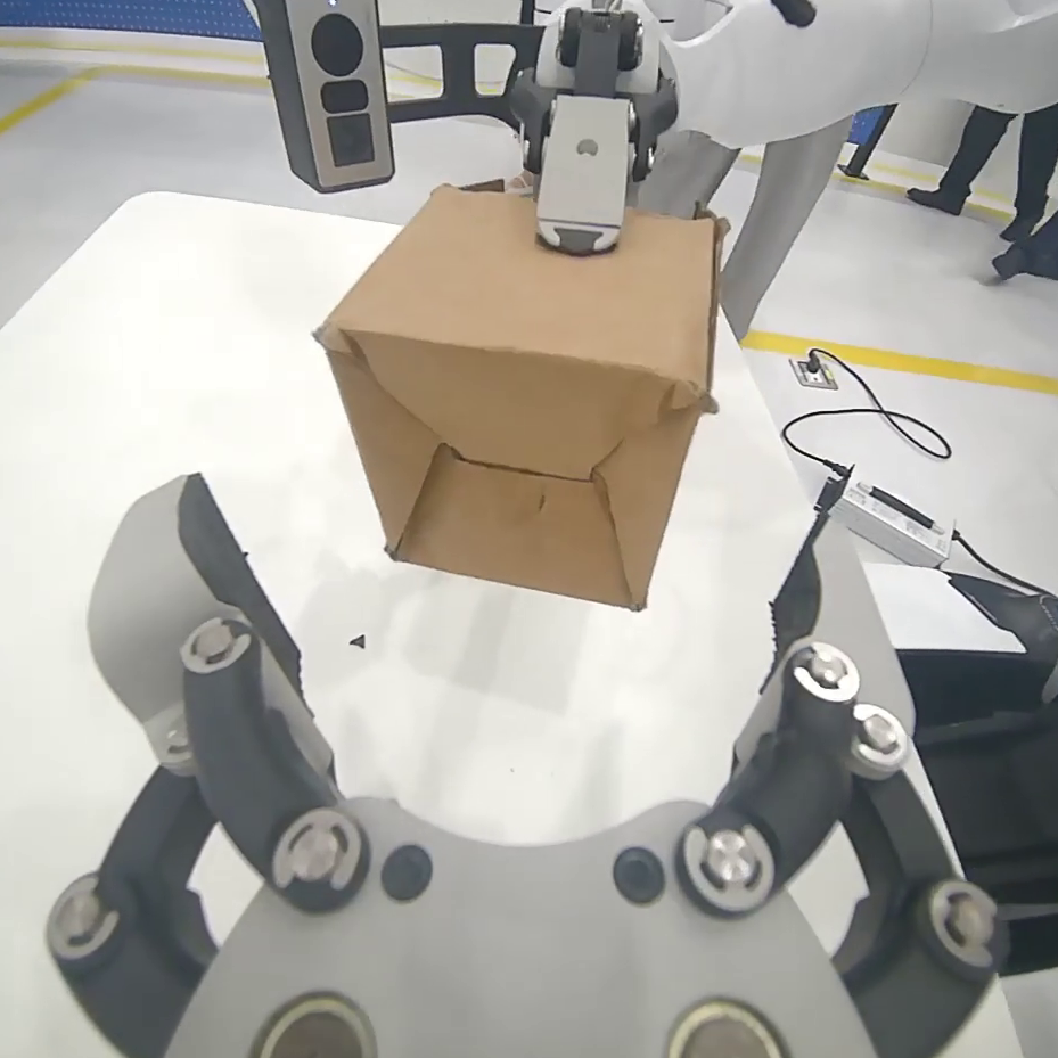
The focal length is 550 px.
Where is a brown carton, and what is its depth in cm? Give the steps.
Location: (526, 427)
Edges: (331, 368), (699, 418)
Apparent span = sqrt((699 - 331)^2 + (418 - 368)^2) = 371 px
Real span ≈ 7.9 cm
Distance from the camera = focal length * real span / apparent span = 550 * 7.9 / 371 = 11.7 cm
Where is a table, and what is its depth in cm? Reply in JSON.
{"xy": [3, 449], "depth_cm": 30.6}
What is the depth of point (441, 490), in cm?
15.5
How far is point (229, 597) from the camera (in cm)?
8.1
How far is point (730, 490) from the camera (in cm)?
39.7
